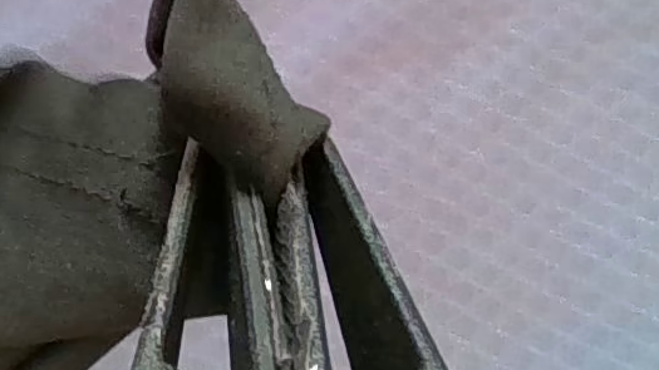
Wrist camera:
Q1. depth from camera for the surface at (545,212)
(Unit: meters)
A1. 0.252 m.

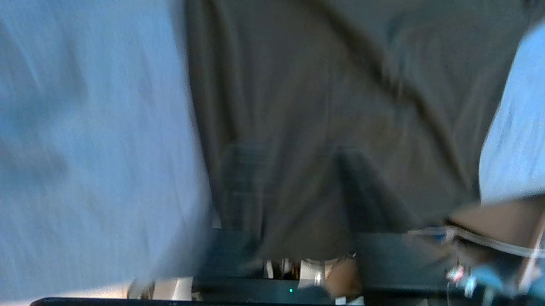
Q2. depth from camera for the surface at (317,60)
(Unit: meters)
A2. 0.254 m.

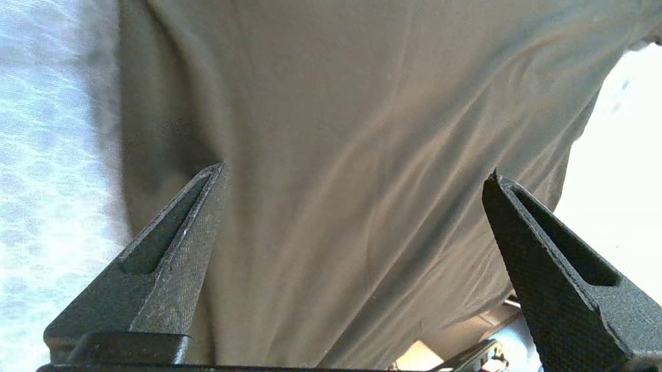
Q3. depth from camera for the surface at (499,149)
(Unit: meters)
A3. 0.285 m.

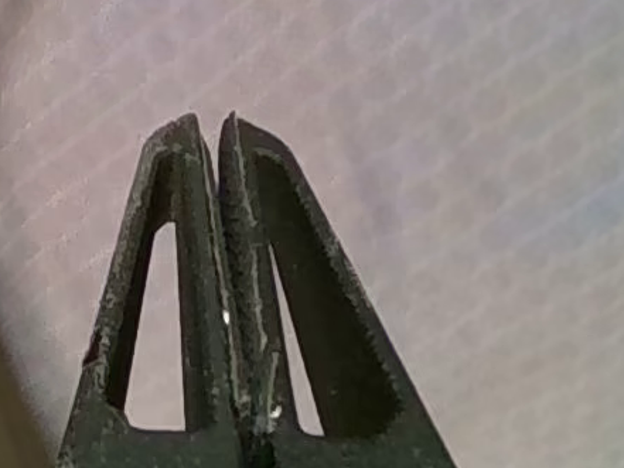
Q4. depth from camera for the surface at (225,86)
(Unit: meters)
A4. 0.193 m.

